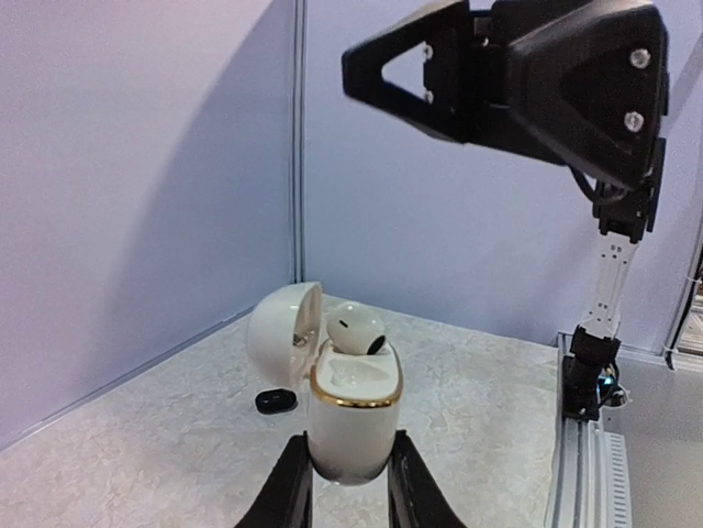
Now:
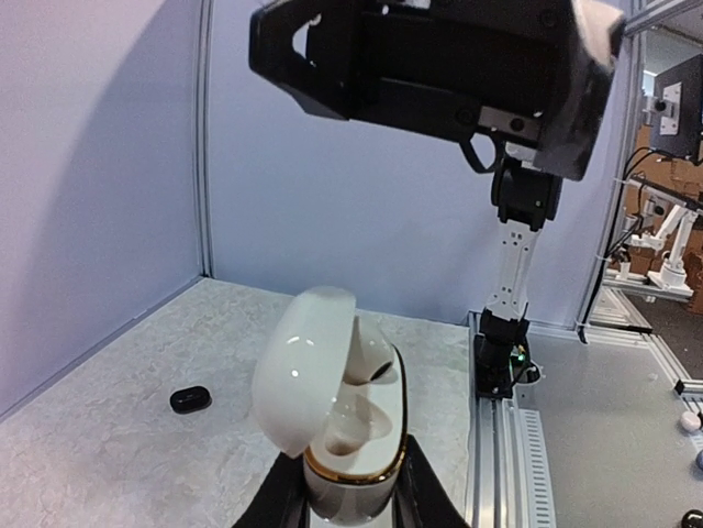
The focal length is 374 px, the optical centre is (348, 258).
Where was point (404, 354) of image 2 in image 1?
[492, 370]
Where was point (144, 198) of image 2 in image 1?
[241, 205]
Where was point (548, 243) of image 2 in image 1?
[640, 263]
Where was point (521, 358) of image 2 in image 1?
[608, 381]
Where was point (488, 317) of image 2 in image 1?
[581, 335]
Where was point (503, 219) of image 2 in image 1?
[603, 231]
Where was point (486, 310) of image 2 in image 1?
[579, 328]
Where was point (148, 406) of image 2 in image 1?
[232, 404]
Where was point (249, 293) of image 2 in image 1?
[341, 304]
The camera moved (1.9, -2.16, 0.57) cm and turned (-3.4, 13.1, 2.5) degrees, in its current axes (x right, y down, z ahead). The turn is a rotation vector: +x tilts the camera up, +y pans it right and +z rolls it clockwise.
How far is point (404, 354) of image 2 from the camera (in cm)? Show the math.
Match in image 1: (492, 370)
Lens distortion: too large to triangulate
Estimated depth ≈ 71.7 cm
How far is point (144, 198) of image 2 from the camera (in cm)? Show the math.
Match in image 1: (241, 205)
Lens distortion: too large to triangulate
Estimated depth ≈ 76.1 cm
